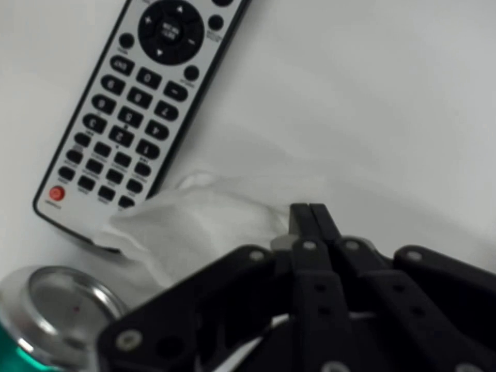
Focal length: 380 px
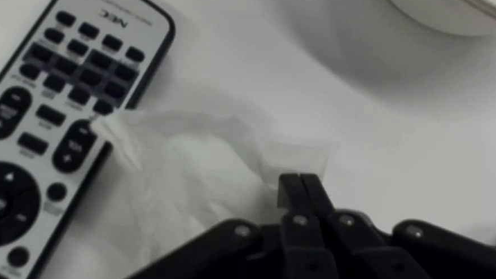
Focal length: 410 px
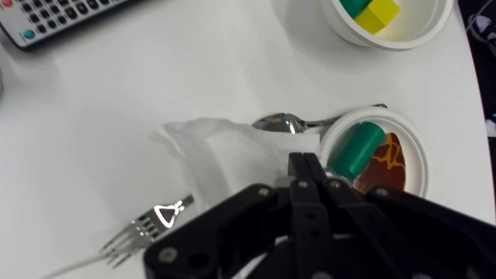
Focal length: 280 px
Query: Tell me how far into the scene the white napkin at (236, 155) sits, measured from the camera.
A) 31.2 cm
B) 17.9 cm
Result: B) 17.9 cm
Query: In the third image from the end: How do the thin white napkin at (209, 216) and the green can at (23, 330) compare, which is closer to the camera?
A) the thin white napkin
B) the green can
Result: B) the green can
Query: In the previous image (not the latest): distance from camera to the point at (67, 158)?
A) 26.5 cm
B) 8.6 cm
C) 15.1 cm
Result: C) 15.1 cm
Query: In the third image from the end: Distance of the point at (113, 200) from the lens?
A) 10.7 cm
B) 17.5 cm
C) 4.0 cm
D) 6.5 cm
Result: B) 17.5 cm
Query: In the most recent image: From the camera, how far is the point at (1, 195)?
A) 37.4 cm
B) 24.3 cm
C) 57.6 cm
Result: B) 24.3 cm
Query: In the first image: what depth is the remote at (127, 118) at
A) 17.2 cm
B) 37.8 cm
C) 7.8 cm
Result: A) 17.2 cm
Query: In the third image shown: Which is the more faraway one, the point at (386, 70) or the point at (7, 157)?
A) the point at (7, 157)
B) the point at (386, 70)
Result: B) the point at (386, 70)
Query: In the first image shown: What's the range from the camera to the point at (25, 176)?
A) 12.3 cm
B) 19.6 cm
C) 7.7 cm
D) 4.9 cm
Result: B) 19.6 cm
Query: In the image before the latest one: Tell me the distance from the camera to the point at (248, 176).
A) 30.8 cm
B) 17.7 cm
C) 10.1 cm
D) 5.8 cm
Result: B) 17.7 cm
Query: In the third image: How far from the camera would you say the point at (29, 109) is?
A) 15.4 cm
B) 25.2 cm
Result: B) 25.2 cm
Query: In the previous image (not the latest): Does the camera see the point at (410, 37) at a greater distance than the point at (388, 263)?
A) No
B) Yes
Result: B) Yes
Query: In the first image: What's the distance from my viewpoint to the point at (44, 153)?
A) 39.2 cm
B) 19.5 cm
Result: B) 19.5 cm
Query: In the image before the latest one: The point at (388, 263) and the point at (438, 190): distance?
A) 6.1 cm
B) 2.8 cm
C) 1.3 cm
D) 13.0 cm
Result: D) 13.0 cm
